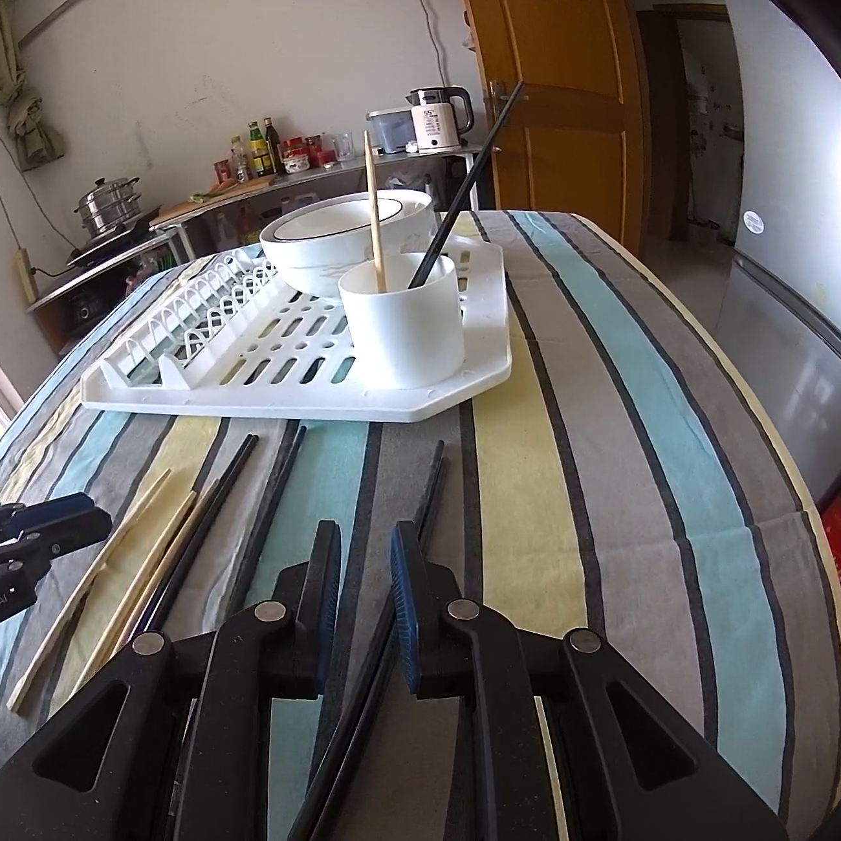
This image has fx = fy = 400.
> With the gripper at the image centre, which of its sides is more likely to bump the white dish rack seen at (233, 343), right or left?
left
> Which half of the frame is the worse place to drop a tool that must not touch the part of the white dish rack seen at (233, 343), right or left?
left
